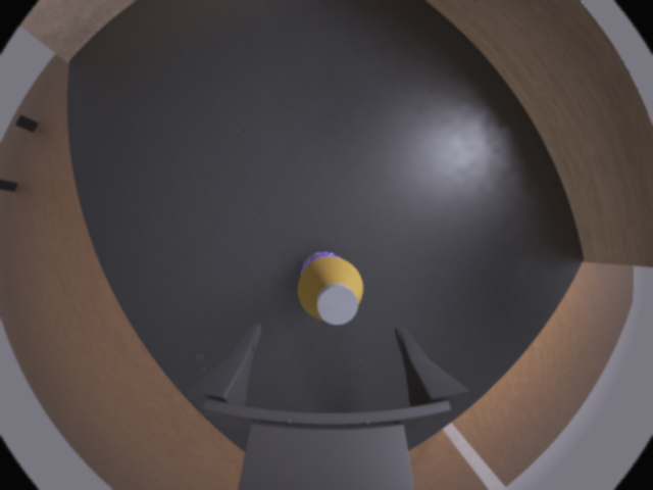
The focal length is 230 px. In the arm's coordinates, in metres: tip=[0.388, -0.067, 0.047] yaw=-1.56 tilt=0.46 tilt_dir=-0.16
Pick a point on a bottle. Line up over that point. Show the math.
Bottle: pixel (335, 296)
Going straight down, the gripper lands at: (325, 319)
Gap right in the image ≈ 0.006 m
Gap up in the image ≈ 0.018 m
Image right, in the arm's axes = (cos(yaw), sin(yaw)) = (cos(-1.56), sin(-1.56)) = (0.011, -1.000)
Image up, in the arm's axes = (-sin(yaw), cos(yaw)) = (1.000, 0.011)
Move = gap right * image right + gap up * image up = 0.006 * (0.011, -1.000) + 0.018 * (1.000, 0.011) = (0.018, -0.006) m
Goal = tip + move = (0.388, -0.067) + (0.018, -0.006) = (0.406, -0.073) m
Distance to move = sqrt(0.018^2 + (-0.006)^2) = 0.019 m
Already lined up (within 0.02 m)? 0.019 < 0.02, so yes
